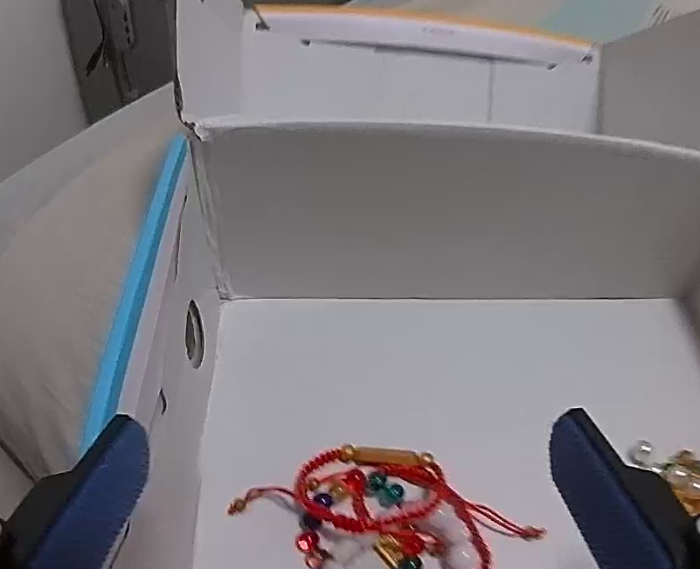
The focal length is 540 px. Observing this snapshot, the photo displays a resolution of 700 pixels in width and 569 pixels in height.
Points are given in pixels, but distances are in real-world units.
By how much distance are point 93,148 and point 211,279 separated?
0.258 m

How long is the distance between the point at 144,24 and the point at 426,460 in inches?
25.29

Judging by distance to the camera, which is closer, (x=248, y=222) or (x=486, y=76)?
(x=248, y=222)

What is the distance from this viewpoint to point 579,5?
84.0cm

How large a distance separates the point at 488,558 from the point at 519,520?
2.7 cm

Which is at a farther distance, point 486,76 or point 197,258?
point 486,76

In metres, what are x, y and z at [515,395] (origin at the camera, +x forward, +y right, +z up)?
(0.284, 0.092, -0.062)

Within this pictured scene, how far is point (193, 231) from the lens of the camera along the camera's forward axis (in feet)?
0.827

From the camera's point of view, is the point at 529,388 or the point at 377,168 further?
the point at 529,388

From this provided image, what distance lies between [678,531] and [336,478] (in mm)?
190

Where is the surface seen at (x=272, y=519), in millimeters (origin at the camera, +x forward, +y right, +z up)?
(233, -36, -110)

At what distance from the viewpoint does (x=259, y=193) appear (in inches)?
10.48

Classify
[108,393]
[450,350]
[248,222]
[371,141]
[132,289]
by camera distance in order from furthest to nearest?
[450,350]
[248,222]
[371,141]
[132,289]
[108,393]

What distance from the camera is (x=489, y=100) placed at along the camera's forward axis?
1.520ft

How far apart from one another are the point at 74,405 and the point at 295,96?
1.024ft

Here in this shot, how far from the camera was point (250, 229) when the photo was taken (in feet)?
0.928

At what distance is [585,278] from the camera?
321 millimetres

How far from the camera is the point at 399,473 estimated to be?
24.4cm

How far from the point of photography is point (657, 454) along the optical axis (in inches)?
10.13

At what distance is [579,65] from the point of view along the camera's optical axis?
0.459 m

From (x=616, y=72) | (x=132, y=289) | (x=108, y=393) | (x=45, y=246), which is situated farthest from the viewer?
(x=616, y=72)

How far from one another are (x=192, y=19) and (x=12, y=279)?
220mm

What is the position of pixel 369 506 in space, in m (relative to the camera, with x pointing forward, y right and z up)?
(0.238, 0.009, -0.104)
